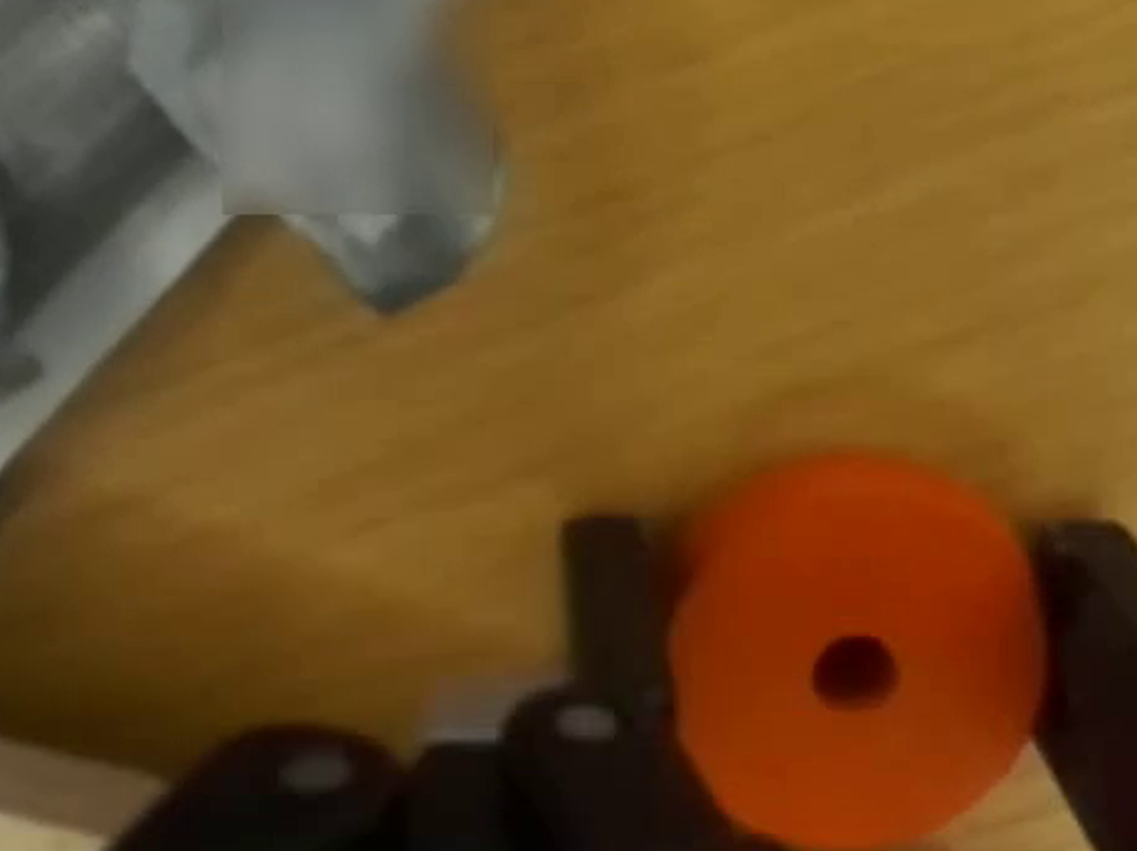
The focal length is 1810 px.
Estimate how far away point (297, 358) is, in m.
0.16
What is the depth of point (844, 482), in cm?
16.0
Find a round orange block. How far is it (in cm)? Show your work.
Position in the image: (861, 605)
Edge pixels: (857, 455), (857, 847)
Size in pixels = 847 - 455 = 392 px
True size ≈ 3.6 cm
Distance = focal length * true size / size in pixels = 1810 * 3.6 / 392 = 16.6 cm
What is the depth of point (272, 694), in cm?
17.3
